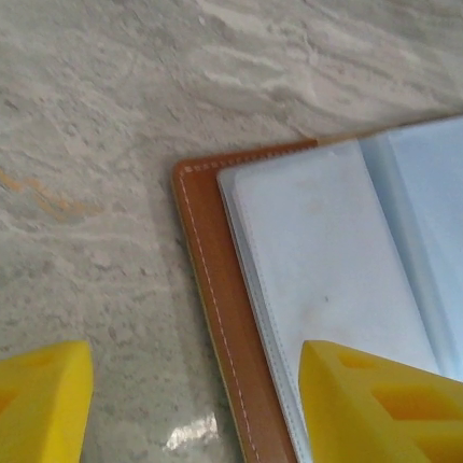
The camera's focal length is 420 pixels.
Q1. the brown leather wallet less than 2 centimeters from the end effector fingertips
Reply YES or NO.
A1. NO

